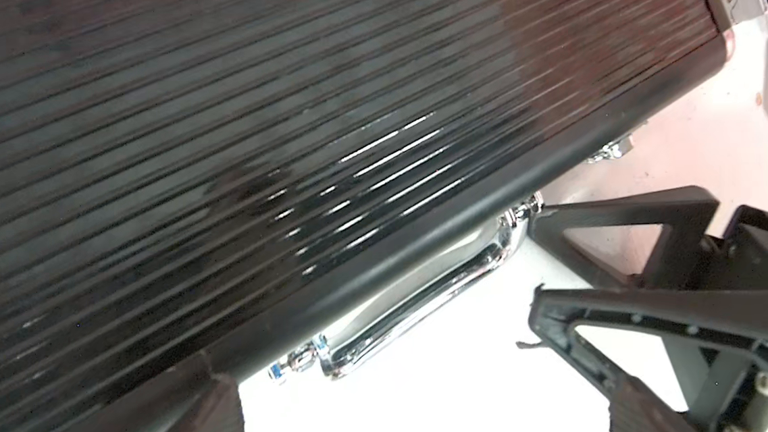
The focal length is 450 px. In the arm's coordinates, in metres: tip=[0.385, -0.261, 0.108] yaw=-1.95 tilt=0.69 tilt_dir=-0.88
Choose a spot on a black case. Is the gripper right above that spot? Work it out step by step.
Black case: at (259, 36)
Spot straight below the gripper: (374, 363)
Offset right in the picture: about -0.033 m
Offset up in the picture: about 0.083 m
Picture right, in the arm's axes = (cos(yaw), sin(yaw)) = (cos(-1.95), sin(-1.95)) = (-0.370, -0.929)
Picture up, in the arm's axes = (-sin(yaw), cos(yaw)) = (0.929, -0.370)
Move = offset right * picture right + offset up * picture up = -0.033 * (-0.370, -0.929) + 0.083 * (0.929, -0.370) = (0.089, 0.000) m
Goal = tip + move = (0.385, -0.261) + (0.089, 0.000) = (0.474, -0.261) m
Length of the move = sqrt(0.089^2 + 0.000^2) = 0.089 m
Lined up (within 0.02 m)? 0.089 >= 0.02, so no
